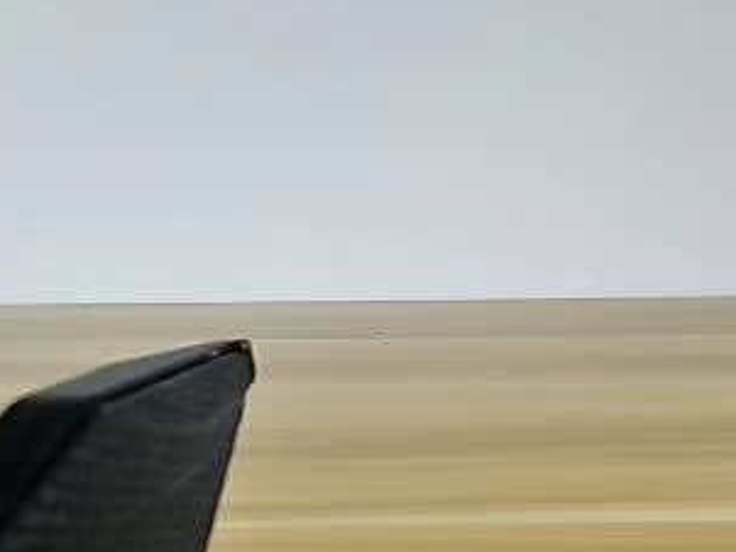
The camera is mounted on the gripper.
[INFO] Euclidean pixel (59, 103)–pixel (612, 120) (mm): 439
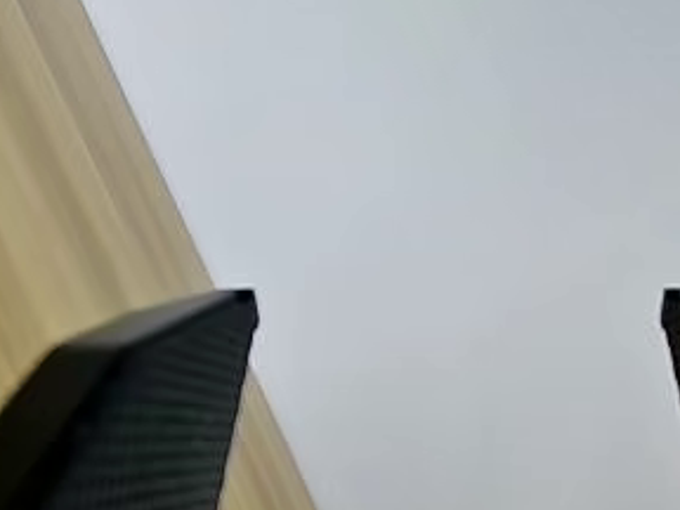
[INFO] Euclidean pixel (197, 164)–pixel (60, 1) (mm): 160
